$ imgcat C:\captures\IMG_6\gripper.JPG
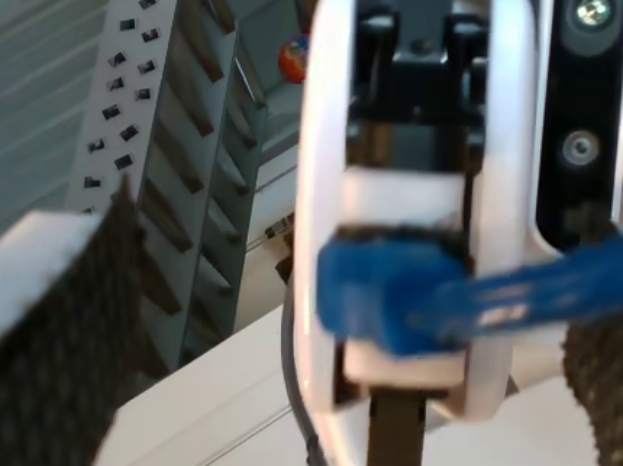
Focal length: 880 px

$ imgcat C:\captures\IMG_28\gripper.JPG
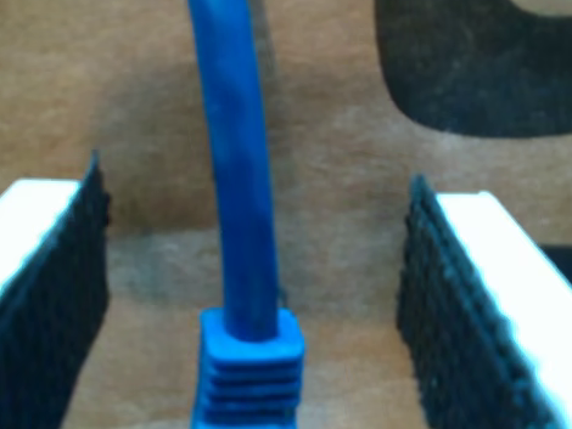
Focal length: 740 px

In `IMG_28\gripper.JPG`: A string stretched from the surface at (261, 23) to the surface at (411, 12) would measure 0.02 meters.
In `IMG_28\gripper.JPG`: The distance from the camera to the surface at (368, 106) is 0.11 meters.
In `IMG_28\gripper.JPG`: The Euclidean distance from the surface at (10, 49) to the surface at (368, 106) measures 0.05 meters.
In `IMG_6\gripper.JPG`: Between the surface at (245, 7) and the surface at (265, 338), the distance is 2.73 meters.
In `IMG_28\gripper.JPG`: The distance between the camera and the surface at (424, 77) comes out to 0.11 meters.
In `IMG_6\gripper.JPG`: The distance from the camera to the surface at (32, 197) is 3.36 meters.
